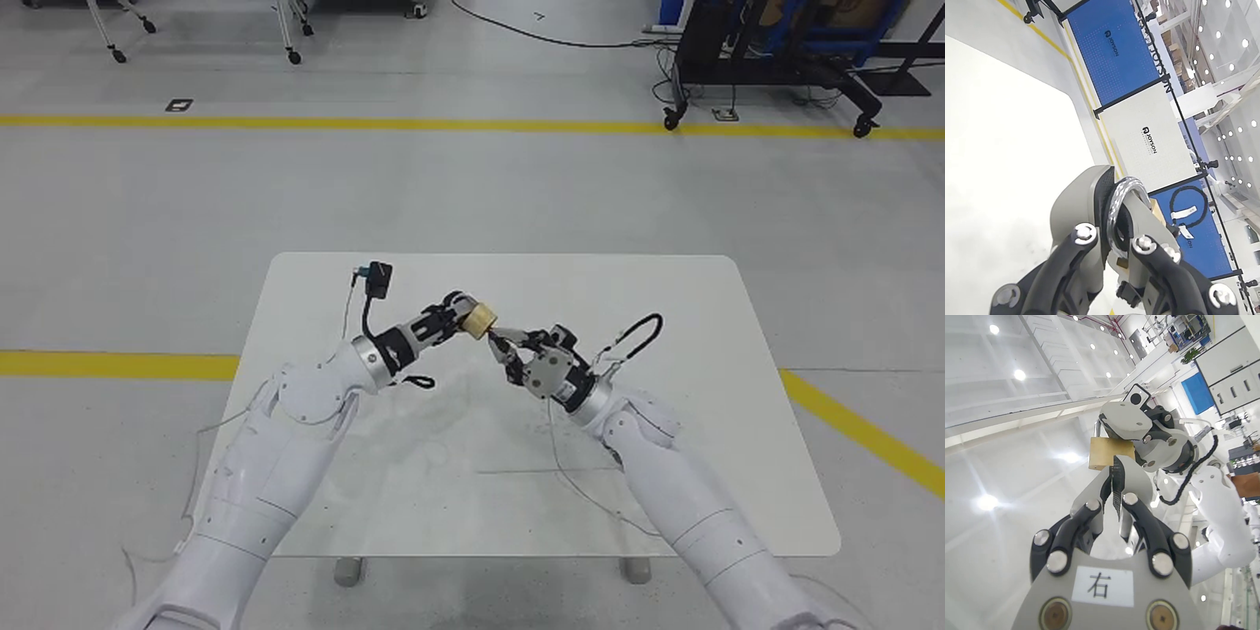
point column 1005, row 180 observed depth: 1.1 feet
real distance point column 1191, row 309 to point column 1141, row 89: 10.9 feet
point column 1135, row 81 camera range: 10.6 feet
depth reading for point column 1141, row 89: 10.5 feet
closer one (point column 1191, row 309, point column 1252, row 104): point column 1191, row 309
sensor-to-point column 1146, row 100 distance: 10.4 feet
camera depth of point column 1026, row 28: 7.5 feet
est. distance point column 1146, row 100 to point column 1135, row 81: 1.0 feet
